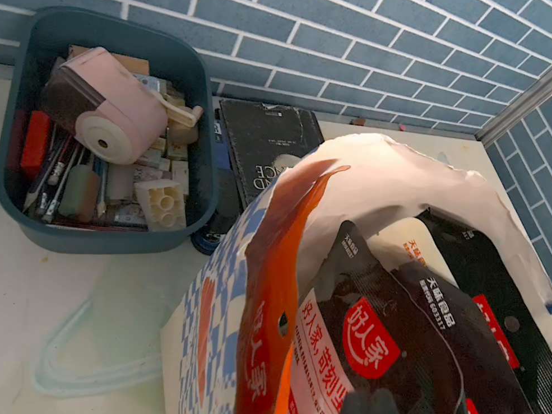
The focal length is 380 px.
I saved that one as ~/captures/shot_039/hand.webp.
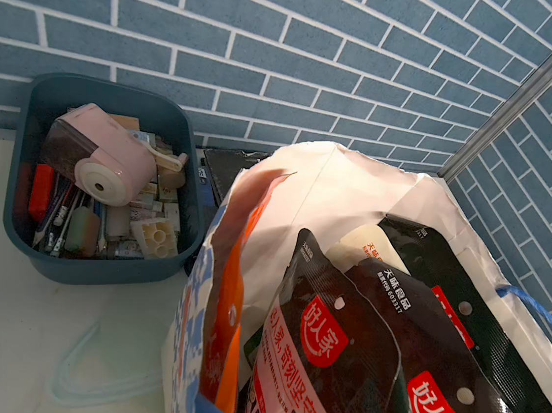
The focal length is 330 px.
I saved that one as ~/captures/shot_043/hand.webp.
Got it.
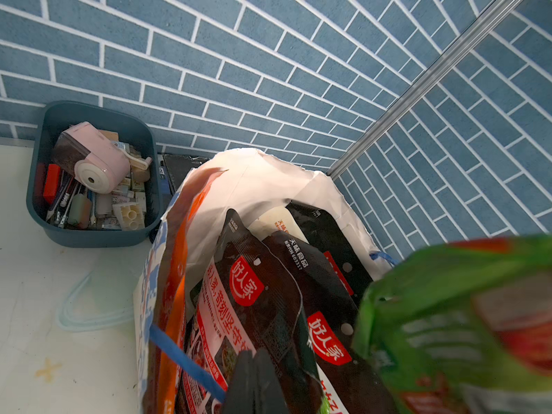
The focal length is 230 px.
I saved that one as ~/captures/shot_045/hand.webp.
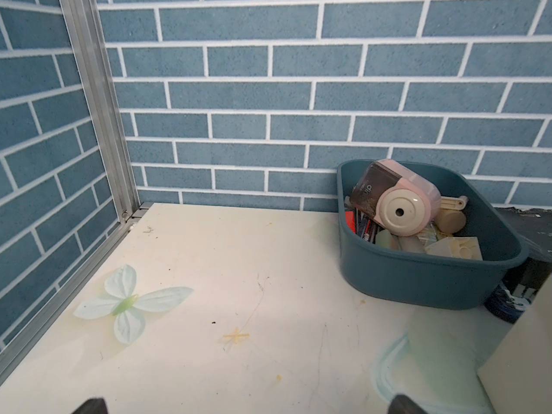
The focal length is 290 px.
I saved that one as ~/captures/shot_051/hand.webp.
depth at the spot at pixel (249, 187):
50.8 centimetres.
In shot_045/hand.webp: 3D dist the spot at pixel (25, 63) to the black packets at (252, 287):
43.7 centimetres.
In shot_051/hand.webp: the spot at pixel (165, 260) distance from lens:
34.8 centimetres.
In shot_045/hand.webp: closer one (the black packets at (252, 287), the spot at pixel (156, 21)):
The black packets at (252, 287).
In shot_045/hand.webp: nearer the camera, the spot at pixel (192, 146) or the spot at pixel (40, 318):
The spot at pixel (40, 318).
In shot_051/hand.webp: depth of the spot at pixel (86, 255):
41.9 centimetres.
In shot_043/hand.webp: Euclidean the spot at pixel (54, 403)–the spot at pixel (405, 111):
64.2 centimetres.
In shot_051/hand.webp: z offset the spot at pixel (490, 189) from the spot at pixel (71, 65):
9.9 centimetres.
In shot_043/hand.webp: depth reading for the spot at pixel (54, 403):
32.5 centimetres.
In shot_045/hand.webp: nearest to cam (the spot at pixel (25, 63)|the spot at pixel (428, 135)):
The spot at pixel (25, 63).
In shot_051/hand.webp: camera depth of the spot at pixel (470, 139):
45.8 centimetres.
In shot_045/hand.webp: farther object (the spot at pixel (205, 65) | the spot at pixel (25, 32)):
The spot at pixel (205, 65).
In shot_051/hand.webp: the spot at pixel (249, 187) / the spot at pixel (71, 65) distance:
29.8 centimetres.
